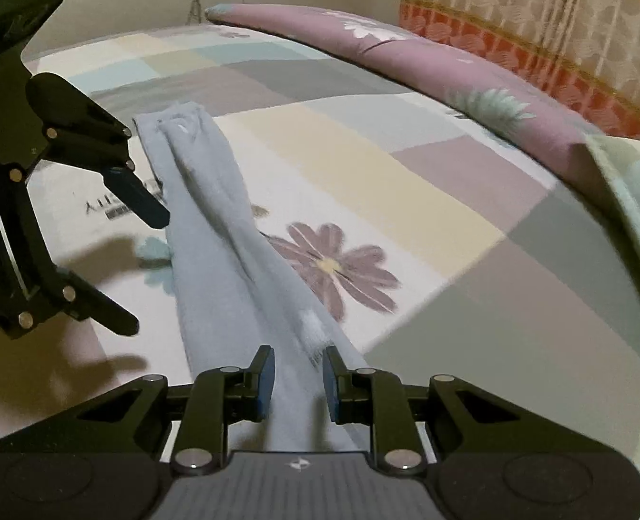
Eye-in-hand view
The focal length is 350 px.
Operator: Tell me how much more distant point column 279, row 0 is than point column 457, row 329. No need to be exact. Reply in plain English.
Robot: 56 inches behind.
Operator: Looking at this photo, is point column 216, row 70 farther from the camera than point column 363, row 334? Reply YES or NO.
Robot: YES.
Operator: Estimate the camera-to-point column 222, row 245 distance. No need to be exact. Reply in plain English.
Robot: 10 inches.
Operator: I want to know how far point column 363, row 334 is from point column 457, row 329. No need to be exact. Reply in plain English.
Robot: ~3 inches
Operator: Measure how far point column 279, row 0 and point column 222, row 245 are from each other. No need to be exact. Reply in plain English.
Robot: It comes to 82 inches.
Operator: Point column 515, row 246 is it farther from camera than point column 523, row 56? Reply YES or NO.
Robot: NO.
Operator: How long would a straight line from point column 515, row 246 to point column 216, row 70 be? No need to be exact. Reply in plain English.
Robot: About 22 inches, straight-line.
